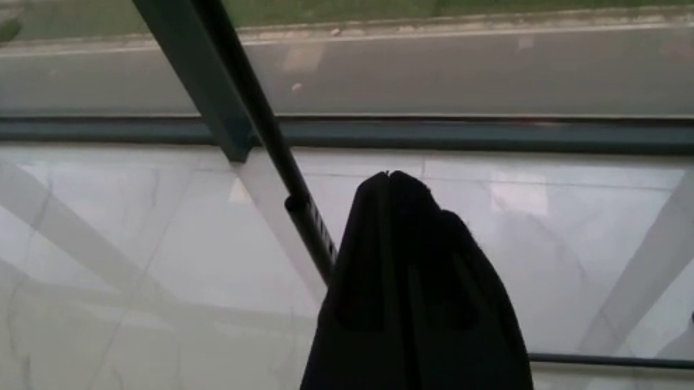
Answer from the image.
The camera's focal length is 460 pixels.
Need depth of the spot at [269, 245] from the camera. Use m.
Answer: 1.237 metres
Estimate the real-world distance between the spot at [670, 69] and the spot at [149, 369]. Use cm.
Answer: 145.3 centimetres
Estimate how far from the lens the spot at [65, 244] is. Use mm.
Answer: 1384 millimetres
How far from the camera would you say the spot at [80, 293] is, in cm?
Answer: 128.5 centimetres
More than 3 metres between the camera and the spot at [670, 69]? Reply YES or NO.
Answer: NO
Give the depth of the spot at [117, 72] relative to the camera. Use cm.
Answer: 140.5 centimetres
